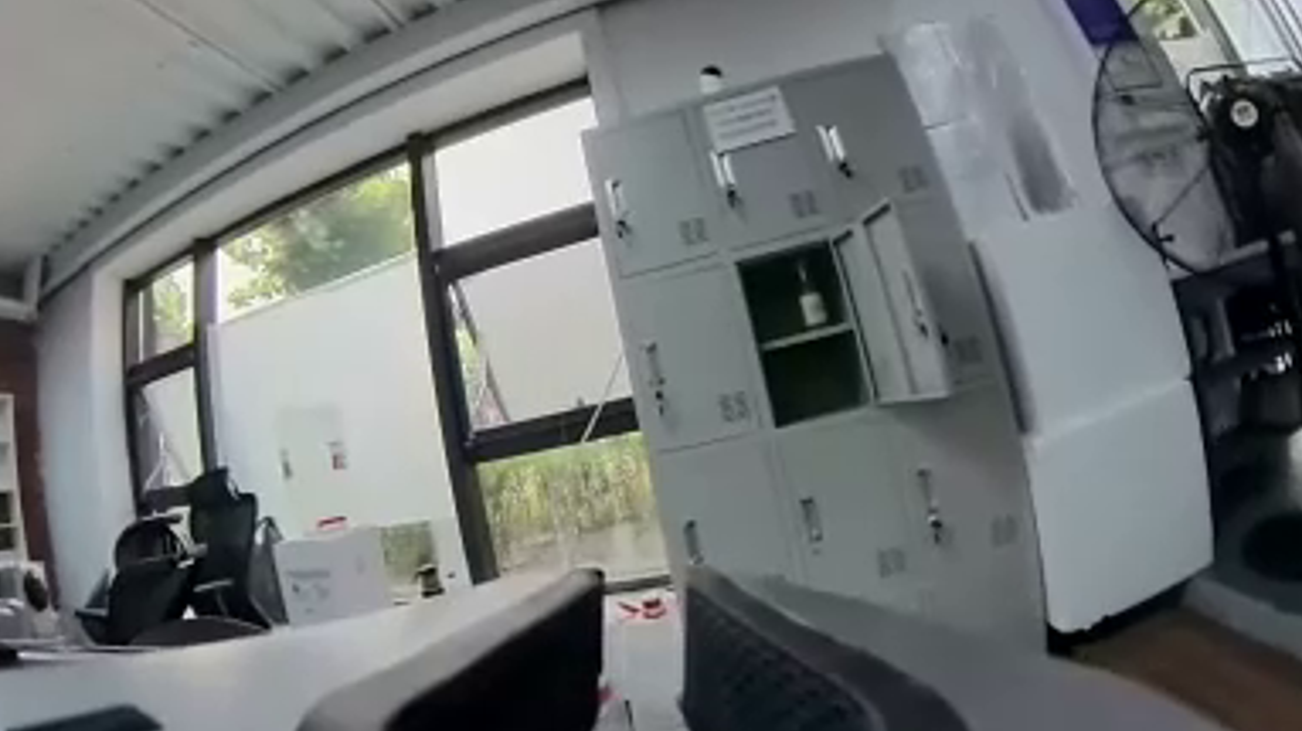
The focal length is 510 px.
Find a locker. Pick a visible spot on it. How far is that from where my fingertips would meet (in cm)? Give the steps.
Where the fingertips would meet: at (596, 560), depth ≈ 10.7 cm
Locker: at (647, 171), depth ≈ 134.3 cm
Forward = object depth - fingertip depth = 134.3 - 10.7 = 123.6 cm
Right of the fingertips ≈ 5.8 cm
Down from the fingertips ≈ -44.8 cm
Straight-line distance = √(forward² + right² + down²) = √(123.6² + 5.8² + (-44.8)²) = 131.6 cm
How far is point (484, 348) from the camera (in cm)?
220.3
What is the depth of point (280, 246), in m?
2.601
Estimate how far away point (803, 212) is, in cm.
123.7
